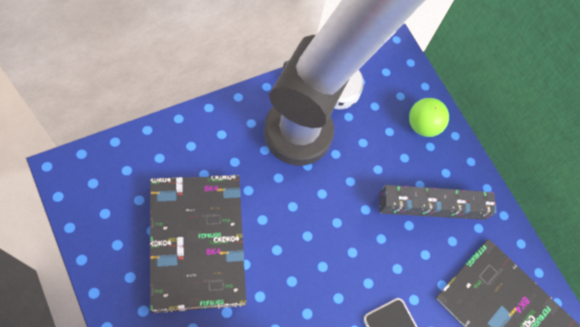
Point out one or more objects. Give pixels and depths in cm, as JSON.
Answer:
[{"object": "box", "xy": [437, 202], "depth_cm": 90.3}, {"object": "book", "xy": [196, 243], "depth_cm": 85.4}]

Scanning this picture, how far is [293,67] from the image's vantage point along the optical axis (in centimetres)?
76.8

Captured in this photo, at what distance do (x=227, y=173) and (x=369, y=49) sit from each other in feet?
1.26

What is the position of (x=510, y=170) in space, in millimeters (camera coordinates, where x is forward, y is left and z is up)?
(1150, -465, -14)

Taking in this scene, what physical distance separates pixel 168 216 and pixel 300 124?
9.93 inches

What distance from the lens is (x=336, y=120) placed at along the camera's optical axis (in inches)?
38.96

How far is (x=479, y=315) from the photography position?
87.3 cm

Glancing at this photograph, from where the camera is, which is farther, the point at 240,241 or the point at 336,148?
the point at 336,148

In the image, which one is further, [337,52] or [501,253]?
[501,253]

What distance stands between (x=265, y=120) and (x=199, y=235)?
0.22 metres

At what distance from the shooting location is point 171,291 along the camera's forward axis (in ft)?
2.70

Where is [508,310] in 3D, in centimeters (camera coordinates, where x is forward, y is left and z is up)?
(88.1, -35.6, -23.9)

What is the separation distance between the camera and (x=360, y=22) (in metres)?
0.59

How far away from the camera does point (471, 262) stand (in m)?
0.91

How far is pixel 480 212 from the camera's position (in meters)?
0.91

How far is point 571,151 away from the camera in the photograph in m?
0.97

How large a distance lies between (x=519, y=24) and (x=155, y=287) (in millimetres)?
759

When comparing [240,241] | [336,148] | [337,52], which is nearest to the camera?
[337,52]
